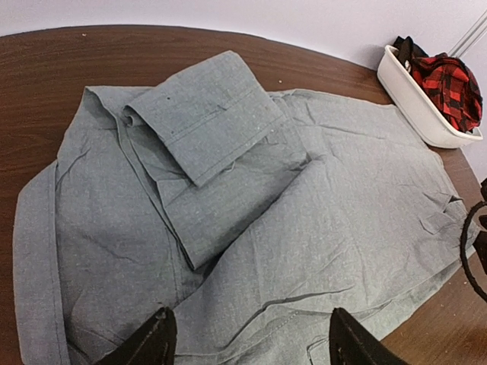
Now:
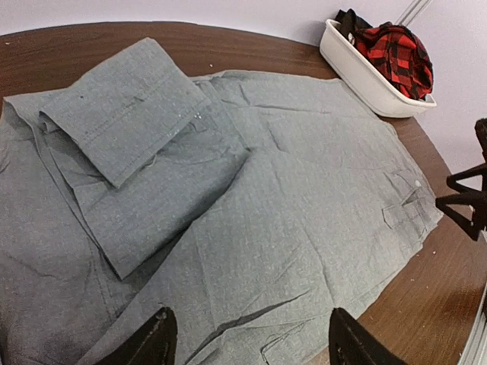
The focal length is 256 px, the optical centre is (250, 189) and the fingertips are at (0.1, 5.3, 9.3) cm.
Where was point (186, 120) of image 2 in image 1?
[264, 133]
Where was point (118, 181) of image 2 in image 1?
[199, 181]
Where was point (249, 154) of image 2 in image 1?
[310, 162]
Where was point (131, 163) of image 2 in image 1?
[212, 166]
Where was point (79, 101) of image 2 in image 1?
[166, 102]
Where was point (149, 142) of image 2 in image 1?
[229, 149]
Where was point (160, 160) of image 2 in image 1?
[238, 167]
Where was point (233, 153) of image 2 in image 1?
[301, 168]
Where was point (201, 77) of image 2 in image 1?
[273, 93]
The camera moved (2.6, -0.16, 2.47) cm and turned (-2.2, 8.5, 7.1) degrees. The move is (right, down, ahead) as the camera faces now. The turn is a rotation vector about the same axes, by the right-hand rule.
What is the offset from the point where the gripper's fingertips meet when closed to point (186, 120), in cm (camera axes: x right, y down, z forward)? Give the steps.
Match in image 1: (264, 133)
Lens distortion: too large to triangulate
Depth by eye ≈ 21.3 cm
Right of the camera ≈ -5.5 cm
Down from the camera ≈ -6.1 cm
Offset = (right, down, depth) - fingertips = (-5.5, -6.1, 21.3) - (0.1, 5.3, 9.3) = (-5.6, -11.4, 12.0) cm
Between the fingers? no
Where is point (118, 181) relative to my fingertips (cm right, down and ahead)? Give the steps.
Match in image 1: (199, 181)
Lens distortion: too large to triangulate
Depth by eye ≈ 17.2 cm
Right of the camera ≈ -9.7 cm
Down from the camera ≈ -0.6 cm
Offset = (right, down, depth) - fingertips = (-9.7, -0.6, 17.2) - (0.1, 5.3, 9.3) = (-9.8, -5.9, 7.9) cm
Between the fingers? no
